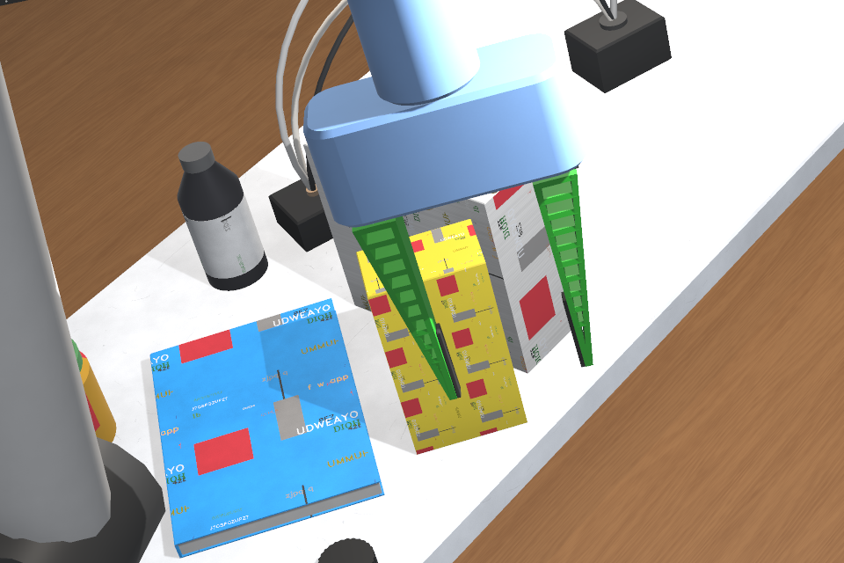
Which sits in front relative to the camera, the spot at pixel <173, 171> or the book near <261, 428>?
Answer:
the book near <261, 428>
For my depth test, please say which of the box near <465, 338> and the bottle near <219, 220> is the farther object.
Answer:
the bottle
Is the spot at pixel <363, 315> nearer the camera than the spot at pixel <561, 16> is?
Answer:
yes
